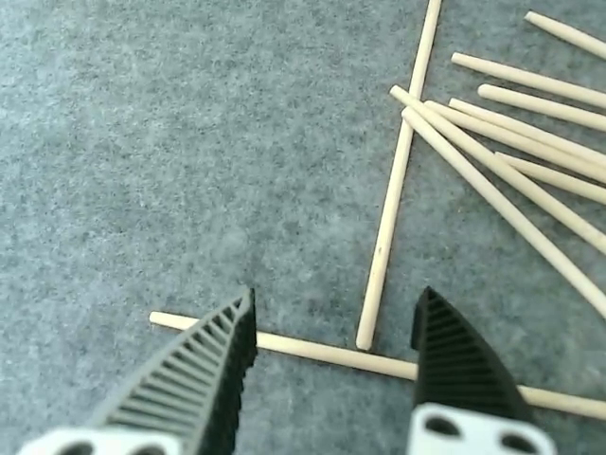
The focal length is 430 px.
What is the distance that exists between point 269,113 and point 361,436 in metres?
0.14

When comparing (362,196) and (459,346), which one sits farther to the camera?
(362,196)

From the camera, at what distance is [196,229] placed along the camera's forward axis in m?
0.19

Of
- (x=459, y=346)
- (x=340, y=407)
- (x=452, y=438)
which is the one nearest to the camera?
(x=452, y=438)

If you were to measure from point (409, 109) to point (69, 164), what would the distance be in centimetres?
15.8

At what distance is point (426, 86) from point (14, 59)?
21.0 cm

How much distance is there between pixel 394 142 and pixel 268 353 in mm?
105

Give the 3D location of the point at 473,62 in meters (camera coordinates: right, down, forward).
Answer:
(0.078, -0.076, 0.195)

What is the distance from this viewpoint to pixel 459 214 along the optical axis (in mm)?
178

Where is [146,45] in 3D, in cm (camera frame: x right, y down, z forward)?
(-7.9, -9.3, 21.8)

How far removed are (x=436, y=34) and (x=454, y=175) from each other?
73mm

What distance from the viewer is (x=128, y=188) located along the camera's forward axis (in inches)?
7.66

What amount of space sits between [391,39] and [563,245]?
0.12 metres

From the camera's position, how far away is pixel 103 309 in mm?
180

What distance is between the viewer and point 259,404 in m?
0.16

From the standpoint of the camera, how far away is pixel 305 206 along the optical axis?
185mm

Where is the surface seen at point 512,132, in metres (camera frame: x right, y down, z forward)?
(0.089, -0.041, 0.182)

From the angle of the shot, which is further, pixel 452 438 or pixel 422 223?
pixel 422 223

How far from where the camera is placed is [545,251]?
0.547 feet

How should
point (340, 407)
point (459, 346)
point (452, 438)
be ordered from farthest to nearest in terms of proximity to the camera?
point (340, 407)
point (459, 346)
point (452, 438)

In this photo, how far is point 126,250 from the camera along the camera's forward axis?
0.611ft

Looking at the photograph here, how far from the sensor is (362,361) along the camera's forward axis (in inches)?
6.39
